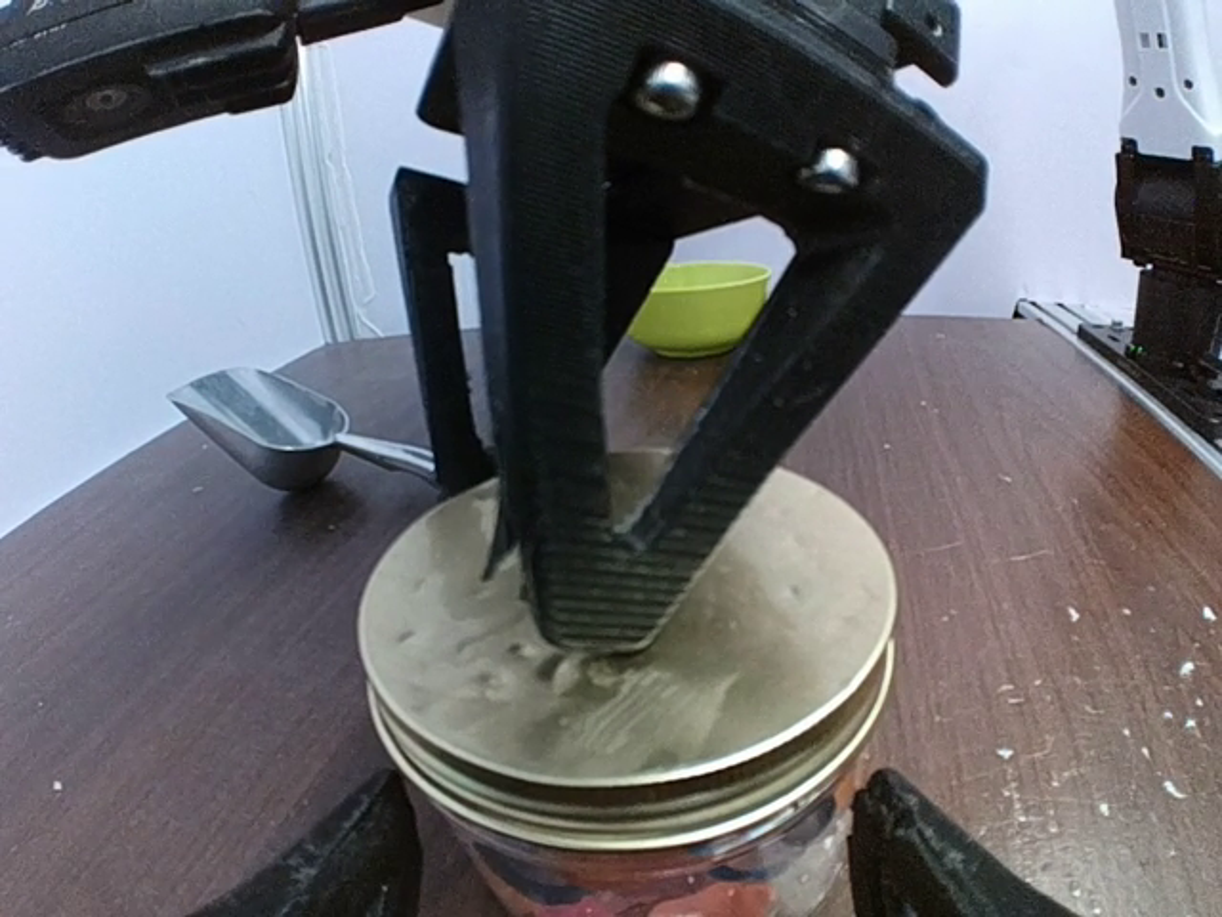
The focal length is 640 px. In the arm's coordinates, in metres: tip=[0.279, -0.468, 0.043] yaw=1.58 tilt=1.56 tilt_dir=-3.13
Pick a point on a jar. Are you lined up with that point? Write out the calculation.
Jar: at (676, 778)
Going straight down, the gripper lands at: (633, 810)
Gap right in the image: about 0.009 m
Gap up in the image: about -0.023 m, after correcting for the viewing angle (in raw pixels, the point is above the landing spot)
Image right, in the arm's axes = (cos(yaw), sin(yaw)) = (cos(1.58), sin(1.58)) = (-0.009, 1.000)
Image up, in the arm's axes = (-sin(yaw), cos(yaw)) = (-1.000, -0.009)
Move = gap right * image right + gap up * image up = 0.009 * (-0.009, 1.000) + (-0.023) * (-1.000, -0.009) = (0.023, 0.009) m
Target = tip + move = (0.279, -0.468) + (0.023, 0.009) = (0.302, -0.459) m
Distance to move = sqrt(0.023^2 + 0.009^2) = 0.025 m
Lined up (within 0.02 m)? 0.025 >= 0.02, so no
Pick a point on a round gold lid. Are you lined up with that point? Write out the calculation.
Round gold lid: at (778, 631)
Going straight down, the gripper lands at: (633, 810)
Gap right in the image: about 0.022 m
Gap up in the image: about -0.003 m
Image right, in the arm's axes = (cos(yaw), sin(yaw)) = (cos(1.58), sin(1.58)) = (-0.009, 1.000)
Image up, in the arm's axes = (-sin(yaw), cos(yaw)) = (-1.000, -0.009)
Move = gap right * image right + gap up * image up = 0.022 * (-0.009, 1.000) + (-0.003) * (-1.000, -0.009) = (0.003, 0.022) m
Target = tip + move = (0.279, -0.468) + (0.003, 0.022) = (0.282, -0.446) m
Distance to move = sqrt(0.003^2 + 0.022^2) = 0.022 m
Lined up (within 0.02 m)? 0.022 >= 0.02, so no
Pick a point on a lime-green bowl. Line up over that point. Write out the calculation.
Lime-green bowl: at (701, 306)
Going straight down, the gripper lands at: (633, 810)
Gap right in the image: about 0.045 m
Gap up in the image: about 0.338 m
Image right, in the arm's axes = (cos(yaw), sin(yaw)) = (cos(1.58), sin(1.58)) = (-0.009, 1.000)
Image up, in the arm's axes = (-sin(yaw), cos(yaw)) = (-1.000, -0.009)
Move = gap right * image right + gap up * image up = 0.045 * (-0.009, 1.000) + 0.338 * (-1.000, -0.009) = (-0.338, 0.042) m
Target = tip + move = (0.279, -0.468) + (-0.338, 0.042) = (-0.059, -0.426) m
Distance to move = sqrt((-0.338)^2 + 0.042^2) = 0.341 m
Already lined up (within 0.02 m)? 0.341 >= 0.02, so no
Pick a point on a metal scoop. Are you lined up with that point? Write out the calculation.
Metal scoop: at (294, 453)
Going straight down, the gripper lands at: (633, 810)
Gap right in the image: about -0.159 m
Gap up in the image: about 0.188 m
Image right, in the arm's axes = (cos(yaw), sin(yaw)) = (cos(1.58), sin(1.58)) = (-0.009, 1.000)
Image up, in the arm's axes = (-sin(yaw), cos(yaw)) = (-1.000, -0.009)
Move = gap right * image right + gap up * image up = -0.159 * (-0.009, 1.000) + 0.188 * (-1.000, -0.009) = (-0.187, -0.161) m
Target = tip + move = (0.279, -0.468) + (-0.187, -0.161) = (0.092, -0.629) m
Distance to move = sqrt((-0.187)^2 + (-0.161)^2) = 0.247 m
Lined up (within 0.02 m)? 0.247 >= 0.02, so no
